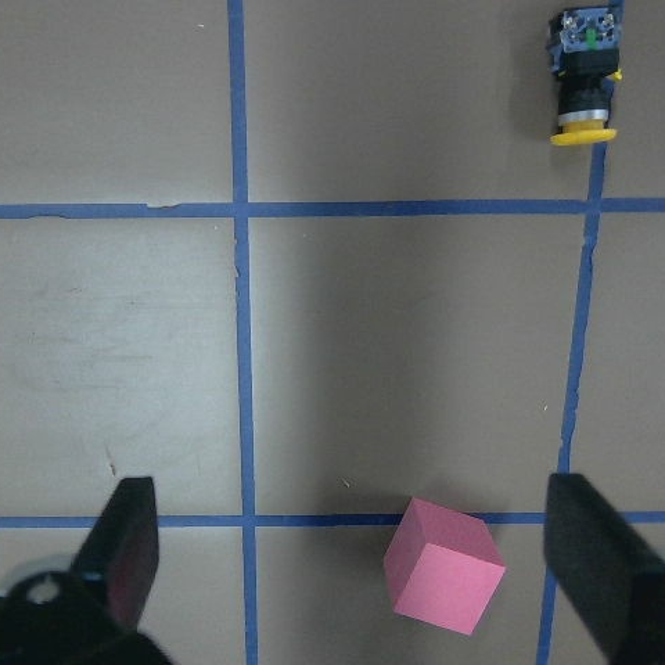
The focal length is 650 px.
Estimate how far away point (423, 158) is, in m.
0.426
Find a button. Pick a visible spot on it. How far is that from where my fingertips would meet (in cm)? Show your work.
Where the fingertips would meet: pixel (350, 487), depth ≈ 15.9 cm
Button: pixel (583, 71), depth ≈ 38.5 cm
Forward = object depth - fingertip depth = 38.5 - 15.9 = 22.6 cm
Right of the fingertips ≈ 15.5 cm
Down from the fingertips ≈ -19.3 cm
Total distance = sqrt(forward^2 + right^2 + down^2) = sqrt(22.6^2 + 15.5^2 + (-19.3)^2) = 33.5 cm
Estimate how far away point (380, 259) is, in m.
0.443
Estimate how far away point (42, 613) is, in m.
0.093
